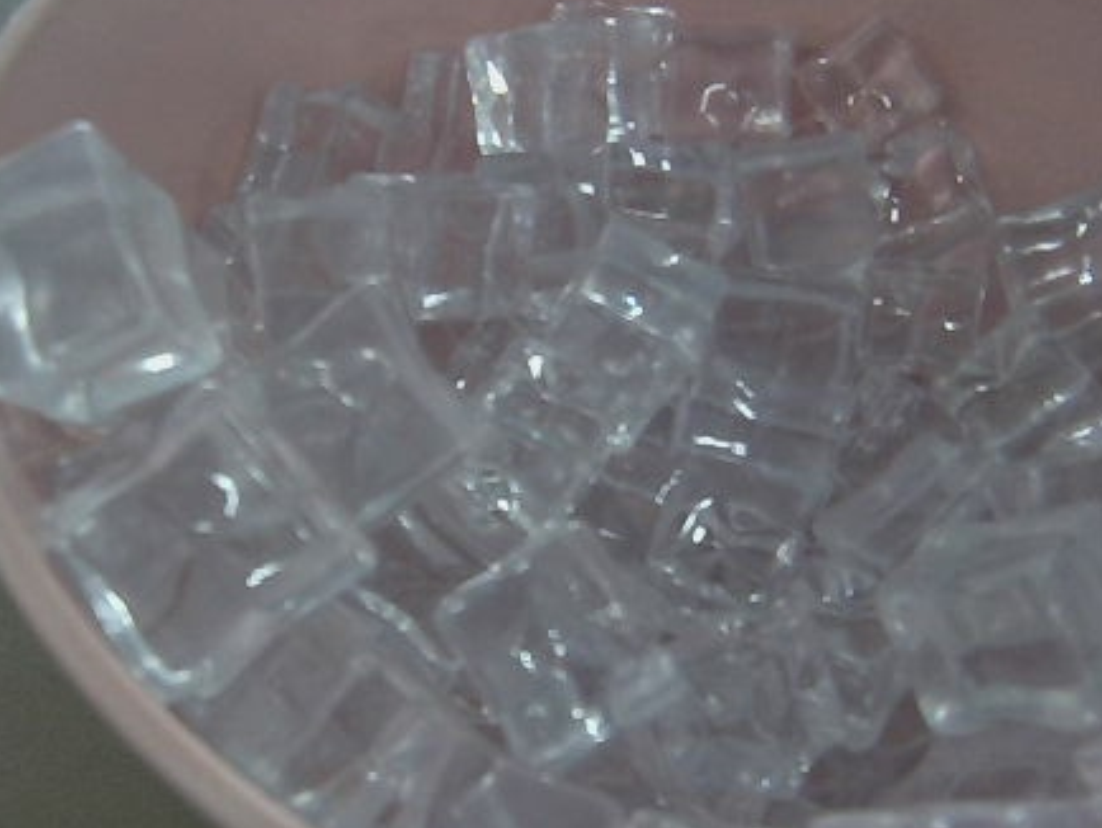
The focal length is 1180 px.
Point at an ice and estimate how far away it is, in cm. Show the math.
Position in the image: (85, 326)
Edge pixels: (16, 153), (124, 410)
Apparent size = √((124 − 16)² + (410 − 153)²) = 279 px
Actual size ≈ 3.3 cm
Depth = focal length × actual size ÷ apparent size = 1180 × 3.3 ÷ 279 = 14.0 cm
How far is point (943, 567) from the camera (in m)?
0.15
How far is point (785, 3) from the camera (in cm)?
21.9
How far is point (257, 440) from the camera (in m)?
0.14
